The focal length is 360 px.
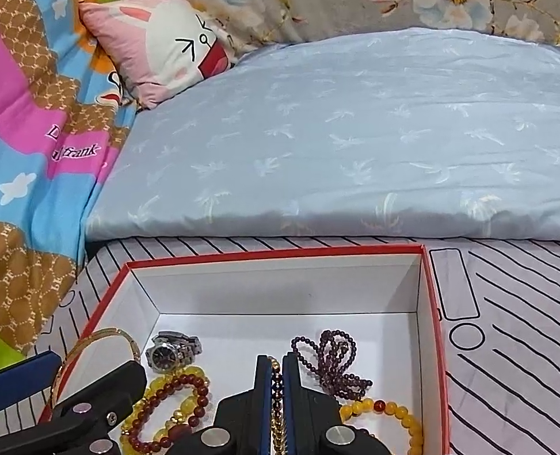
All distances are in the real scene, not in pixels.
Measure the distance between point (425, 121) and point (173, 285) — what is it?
370 millimetres

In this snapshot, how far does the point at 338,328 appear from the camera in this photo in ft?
0.830

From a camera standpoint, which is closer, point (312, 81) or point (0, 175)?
point (0, 175)

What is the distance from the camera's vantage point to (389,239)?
1.038 feet

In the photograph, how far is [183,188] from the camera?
1.339 feet

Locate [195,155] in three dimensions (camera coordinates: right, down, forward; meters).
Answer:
(-0.114, -0.102, 0.478)

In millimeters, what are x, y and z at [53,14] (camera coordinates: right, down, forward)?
(-462, -470, 539)

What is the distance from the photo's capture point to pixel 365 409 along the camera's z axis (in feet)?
0.622

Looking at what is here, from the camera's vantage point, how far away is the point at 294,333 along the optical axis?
25.7 centimetres

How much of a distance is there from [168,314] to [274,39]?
3.082ft

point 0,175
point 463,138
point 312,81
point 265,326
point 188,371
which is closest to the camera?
point 188,371

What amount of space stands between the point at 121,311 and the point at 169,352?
52mm

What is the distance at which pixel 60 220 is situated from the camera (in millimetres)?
413

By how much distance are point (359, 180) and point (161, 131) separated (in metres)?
0.416

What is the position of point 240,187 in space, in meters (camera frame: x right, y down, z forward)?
(-0.042, -0.044, 0.381)

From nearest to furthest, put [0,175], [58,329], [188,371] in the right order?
[188,371] < [58,329] < [0,175]

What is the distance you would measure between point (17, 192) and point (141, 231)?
225 millimetres

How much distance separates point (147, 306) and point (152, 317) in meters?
0.013

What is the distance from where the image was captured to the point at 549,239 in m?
0.260

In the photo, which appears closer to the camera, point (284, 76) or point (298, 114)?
point (298, 114)

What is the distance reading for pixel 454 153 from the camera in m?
0.353

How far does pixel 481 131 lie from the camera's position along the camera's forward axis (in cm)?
39.0

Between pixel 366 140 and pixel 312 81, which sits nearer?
pixel 366 140
